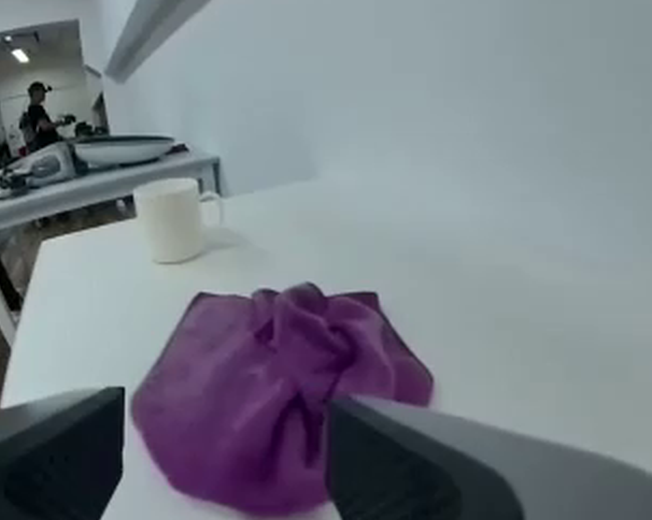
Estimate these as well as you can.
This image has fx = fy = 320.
**If you measured from the camera, would the spot at [390, 209] or the cup at [173, 218] be closer?**
the cup at [173, 218]

**What's the depth of the spot at [61, 166] in this frame?**
about 88.2 cm

**i need the depth for the spot at [93, 172]**
about 101.4 cm

**I'd like the distance from the camera to the spot at [336, 252].**
about 40.2 cm

**Any idea how far the cup at [173, 218] is from the spot at [52, 179]?**
about 99.0 cm

**Tell me whether the spot at [300, 407] is closer to the camera than the spot at [95, 61]. Return a boolean.**
true

